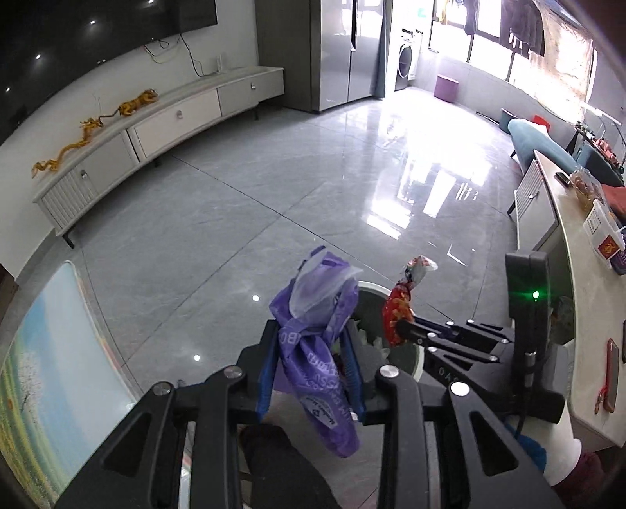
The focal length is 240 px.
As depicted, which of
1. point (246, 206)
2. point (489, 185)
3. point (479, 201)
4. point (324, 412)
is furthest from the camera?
point (489, 185)

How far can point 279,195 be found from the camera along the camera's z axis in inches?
39.91

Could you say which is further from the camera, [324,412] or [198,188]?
[198,188]

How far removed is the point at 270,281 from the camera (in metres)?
0.766

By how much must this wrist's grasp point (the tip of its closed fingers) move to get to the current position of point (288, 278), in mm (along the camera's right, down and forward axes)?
(-70, 12, 643)

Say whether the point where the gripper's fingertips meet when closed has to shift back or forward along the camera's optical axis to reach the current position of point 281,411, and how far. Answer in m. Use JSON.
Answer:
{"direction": "forward", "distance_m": 0.406}

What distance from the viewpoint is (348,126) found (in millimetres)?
1473

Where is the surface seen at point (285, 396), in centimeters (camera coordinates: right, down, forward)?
(-6.3, 34.5, 56.0)

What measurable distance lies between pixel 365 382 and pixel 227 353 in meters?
0.647

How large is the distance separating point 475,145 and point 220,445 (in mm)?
2352

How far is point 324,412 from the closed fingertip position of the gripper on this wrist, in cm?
4.9

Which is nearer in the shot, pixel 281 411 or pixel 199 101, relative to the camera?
pixel 281 411

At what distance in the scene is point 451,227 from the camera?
0.922 meters

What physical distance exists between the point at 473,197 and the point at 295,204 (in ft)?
3.210

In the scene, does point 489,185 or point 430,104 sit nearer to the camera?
point 489,185

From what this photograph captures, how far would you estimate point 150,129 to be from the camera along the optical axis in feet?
3.155

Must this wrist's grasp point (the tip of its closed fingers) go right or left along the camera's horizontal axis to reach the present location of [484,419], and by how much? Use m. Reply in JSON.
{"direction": "right", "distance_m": 0.055}

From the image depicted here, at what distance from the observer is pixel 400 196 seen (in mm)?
1024

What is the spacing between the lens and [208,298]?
0.729 m

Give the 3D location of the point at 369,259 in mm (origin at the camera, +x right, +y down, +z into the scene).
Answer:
(207, -15, 817)

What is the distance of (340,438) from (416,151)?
1597 millimetres

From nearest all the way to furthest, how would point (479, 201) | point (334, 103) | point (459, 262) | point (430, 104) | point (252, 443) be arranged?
1. point (252, 443)
2. point (459, 262)
3. point (479, 201)
4. point (334, 103)
5. point (430, 104)

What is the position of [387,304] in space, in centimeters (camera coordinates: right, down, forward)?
(8.4, 4.4, 25.1)

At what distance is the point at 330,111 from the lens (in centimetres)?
165.5

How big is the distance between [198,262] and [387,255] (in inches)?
26.89

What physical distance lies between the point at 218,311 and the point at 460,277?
86.2 cm

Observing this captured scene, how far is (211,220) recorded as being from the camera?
929mm
